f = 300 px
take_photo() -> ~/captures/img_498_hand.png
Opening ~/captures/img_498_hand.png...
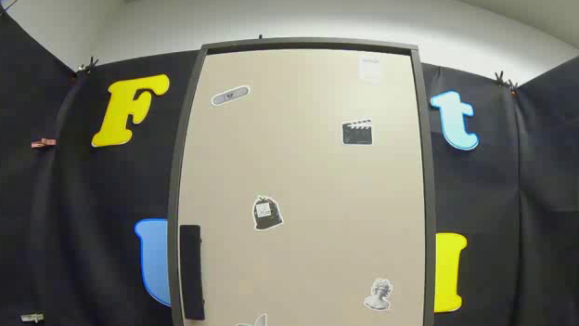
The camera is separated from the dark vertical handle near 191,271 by 36 centimetres.
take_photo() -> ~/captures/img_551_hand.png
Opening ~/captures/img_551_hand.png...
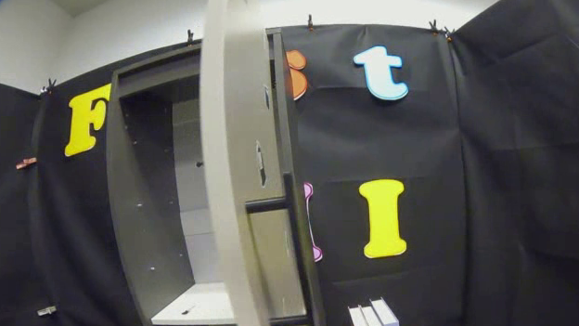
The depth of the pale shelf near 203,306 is 57 centimetres.
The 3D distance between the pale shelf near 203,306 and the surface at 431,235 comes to 76 centimetres.
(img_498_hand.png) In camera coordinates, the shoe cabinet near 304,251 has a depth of 37 centimetres.
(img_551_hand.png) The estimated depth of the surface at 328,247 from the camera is 91 centimetres.
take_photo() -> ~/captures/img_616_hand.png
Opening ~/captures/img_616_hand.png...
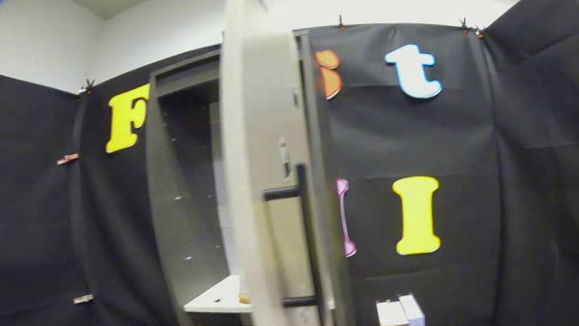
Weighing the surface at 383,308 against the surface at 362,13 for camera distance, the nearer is the surface at 383,308.
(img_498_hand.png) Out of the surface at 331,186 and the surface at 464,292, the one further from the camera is the surface at 464,292.
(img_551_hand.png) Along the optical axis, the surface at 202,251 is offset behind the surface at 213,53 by 59 centimetres.
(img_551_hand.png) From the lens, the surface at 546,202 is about 61 centimetres away.
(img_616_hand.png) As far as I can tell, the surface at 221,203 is 88 centimetres from the camera.
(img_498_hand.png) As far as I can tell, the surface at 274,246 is 38 centimetres from the camera.
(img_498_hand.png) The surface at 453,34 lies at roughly 119 centimetres from the camera.
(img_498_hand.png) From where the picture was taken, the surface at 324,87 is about 44 centimetres away.
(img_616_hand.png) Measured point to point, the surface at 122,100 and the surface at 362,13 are 105 centimetres apart.
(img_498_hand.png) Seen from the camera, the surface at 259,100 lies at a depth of 44 centimetres.
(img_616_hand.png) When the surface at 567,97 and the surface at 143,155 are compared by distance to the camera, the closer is the surface at 567,97.
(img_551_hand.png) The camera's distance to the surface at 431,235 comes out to 91 centimetres.
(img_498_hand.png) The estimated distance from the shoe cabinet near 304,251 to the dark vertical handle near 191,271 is 16 centimetres.
